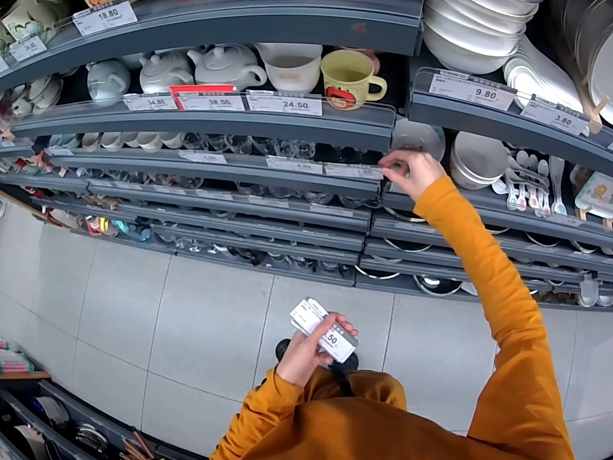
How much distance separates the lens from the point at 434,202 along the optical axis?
429 mm

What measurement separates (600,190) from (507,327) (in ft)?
1.521

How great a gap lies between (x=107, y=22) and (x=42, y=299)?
2370 millimetres

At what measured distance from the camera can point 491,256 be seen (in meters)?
0.379

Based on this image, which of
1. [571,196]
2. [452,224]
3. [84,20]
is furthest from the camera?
[571,196]

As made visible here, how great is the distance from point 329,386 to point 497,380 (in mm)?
346

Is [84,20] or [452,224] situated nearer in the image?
[84,20]

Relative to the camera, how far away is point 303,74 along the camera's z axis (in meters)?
0.355

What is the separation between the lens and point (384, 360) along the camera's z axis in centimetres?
140.5

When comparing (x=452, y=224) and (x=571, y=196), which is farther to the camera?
(x=571, y=196)

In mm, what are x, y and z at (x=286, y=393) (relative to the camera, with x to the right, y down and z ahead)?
(-26, 218, 384)

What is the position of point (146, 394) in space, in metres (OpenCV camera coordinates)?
(-0.906, 0.929, 1.450)

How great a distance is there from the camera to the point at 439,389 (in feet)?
4.193

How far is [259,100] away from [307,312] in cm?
30.4

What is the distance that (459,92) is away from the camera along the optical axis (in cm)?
30.2

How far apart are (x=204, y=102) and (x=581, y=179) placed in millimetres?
797

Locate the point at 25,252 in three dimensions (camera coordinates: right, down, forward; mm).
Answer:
(-2240, 170, 1776)

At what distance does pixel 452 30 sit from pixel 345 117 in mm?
185

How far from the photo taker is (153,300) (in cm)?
157.6

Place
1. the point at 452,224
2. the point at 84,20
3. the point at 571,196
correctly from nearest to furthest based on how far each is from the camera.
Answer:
1. the point at 84,20
2. the point at 452,224
3. the point at 571,196

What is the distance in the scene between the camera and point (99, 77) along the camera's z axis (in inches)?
15.50

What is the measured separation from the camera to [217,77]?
397 millimetres

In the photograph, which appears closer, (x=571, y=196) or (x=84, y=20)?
(x=84, y=20)
